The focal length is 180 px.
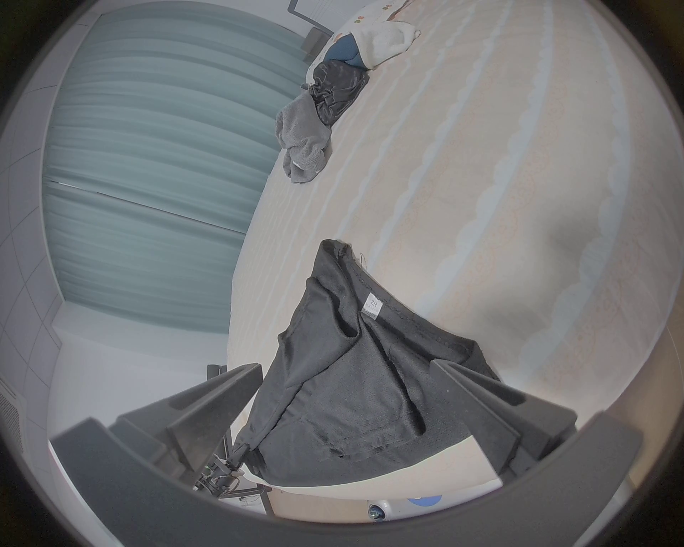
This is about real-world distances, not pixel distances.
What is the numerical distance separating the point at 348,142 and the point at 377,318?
0.966 feet

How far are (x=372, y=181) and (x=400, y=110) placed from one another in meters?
0.113

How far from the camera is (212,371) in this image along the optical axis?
1.858m

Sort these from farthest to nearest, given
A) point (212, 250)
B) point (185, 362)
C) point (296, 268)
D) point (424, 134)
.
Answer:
point (185, 362) > point (212, 250) > point (296, 268) > point (424, 134)

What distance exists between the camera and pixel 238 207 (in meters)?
1.384

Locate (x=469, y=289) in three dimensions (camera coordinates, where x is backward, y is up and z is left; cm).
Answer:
(-10.5, -1.0, -8.3)

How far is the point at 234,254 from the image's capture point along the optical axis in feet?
5.329

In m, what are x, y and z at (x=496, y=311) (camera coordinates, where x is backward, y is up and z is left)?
(-0.089, -0.022, -0.092)

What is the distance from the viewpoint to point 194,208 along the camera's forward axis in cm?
122.5

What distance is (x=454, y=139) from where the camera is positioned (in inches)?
4.99

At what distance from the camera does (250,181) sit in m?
1.293

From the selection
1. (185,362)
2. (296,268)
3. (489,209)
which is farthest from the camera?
(185,362)

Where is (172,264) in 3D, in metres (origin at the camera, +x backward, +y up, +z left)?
(-1.409, 0.093, 1.653)

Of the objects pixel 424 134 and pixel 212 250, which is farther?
pixel 212 250

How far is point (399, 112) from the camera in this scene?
0.189 metres

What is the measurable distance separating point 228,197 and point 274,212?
1066mm

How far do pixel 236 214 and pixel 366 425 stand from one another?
170.3 cm

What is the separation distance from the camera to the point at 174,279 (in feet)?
4.945

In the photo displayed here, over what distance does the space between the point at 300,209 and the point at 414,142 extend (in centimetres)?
27.4

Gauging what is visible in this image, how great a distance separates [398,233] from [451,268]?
0.062m

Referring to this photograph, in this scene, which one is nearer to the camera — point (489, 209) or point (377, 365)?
point (489, 209)

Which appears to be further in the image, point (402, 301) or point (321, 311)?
point (321, 311)

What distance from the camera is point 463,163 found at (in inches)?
4.69
